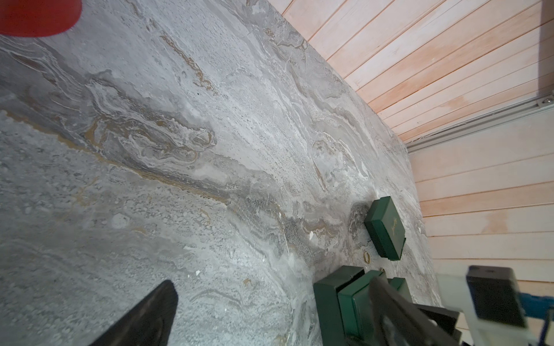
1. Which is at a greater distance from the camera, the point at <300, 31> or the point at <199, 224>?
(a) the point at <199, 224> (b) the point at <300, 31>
(b) the point at <300, 31>
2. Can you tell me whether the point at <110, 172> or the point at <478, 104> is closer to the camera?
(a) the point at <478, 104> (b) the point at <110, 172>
(b) the point at <110, 172>
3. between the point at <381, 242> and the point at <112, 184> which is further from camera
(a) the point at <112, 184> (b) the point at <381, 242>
(b) the point at <381, 242>
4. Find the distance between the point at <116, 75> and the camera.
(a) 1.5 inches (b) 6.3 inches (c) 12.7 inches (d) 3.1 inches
(b) 6.3 inches
